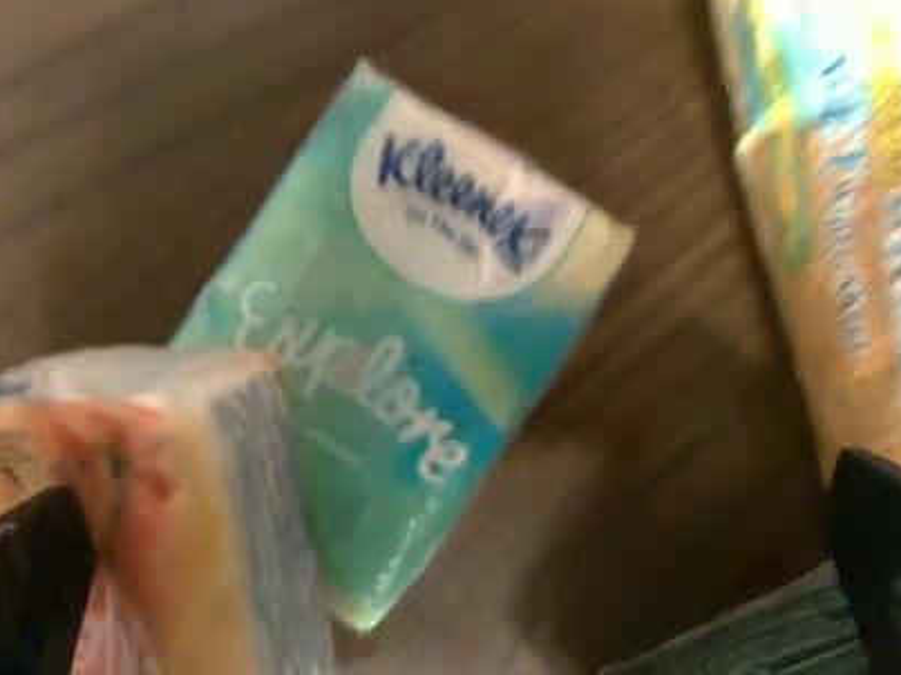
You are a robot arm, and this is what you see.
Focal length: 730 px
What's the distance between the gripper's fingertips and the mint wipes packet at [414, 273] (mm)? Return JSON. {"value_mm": 38}
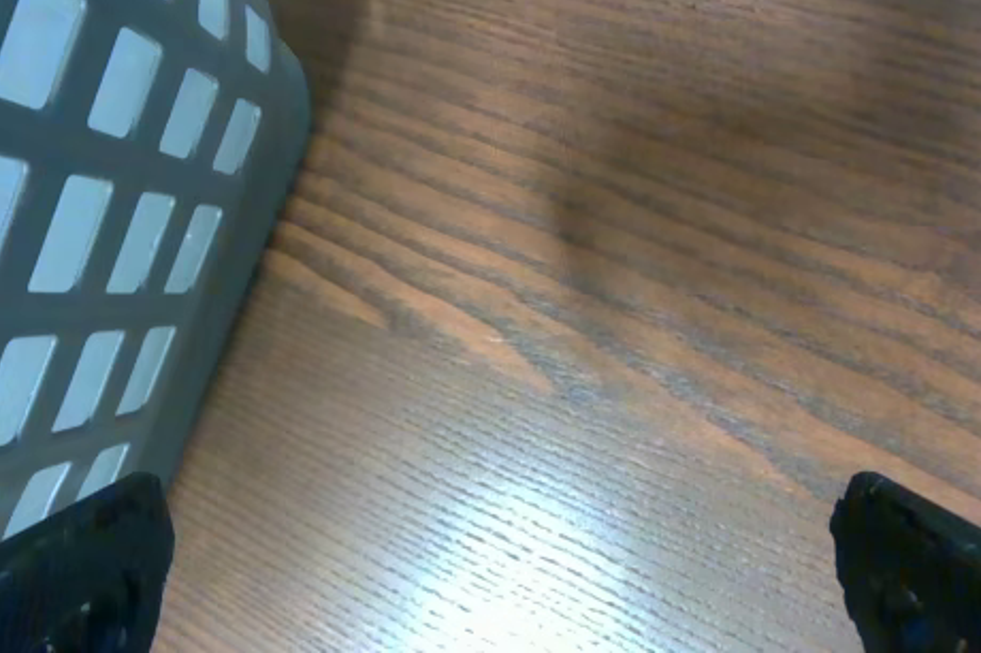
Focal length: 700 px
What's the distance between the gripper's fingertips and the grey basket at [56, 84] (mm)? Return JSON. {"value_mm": 105}
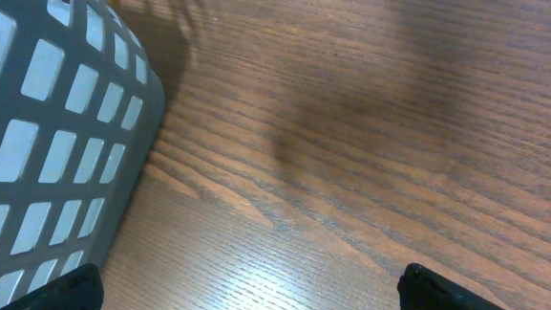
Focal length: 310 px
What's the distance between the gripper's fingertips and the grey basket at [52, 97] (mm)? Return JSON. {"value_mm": 104}
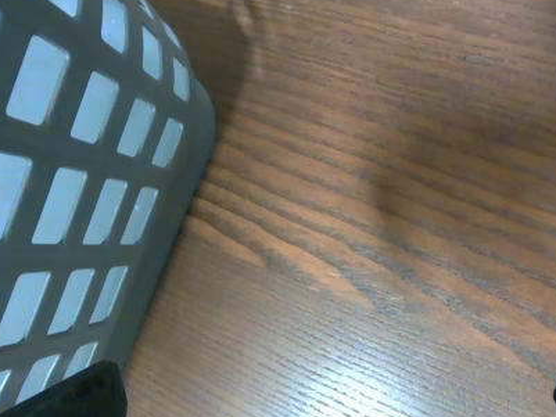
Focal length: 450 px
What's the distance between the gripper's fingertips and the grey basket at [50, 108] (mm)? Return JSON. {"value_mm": 105}
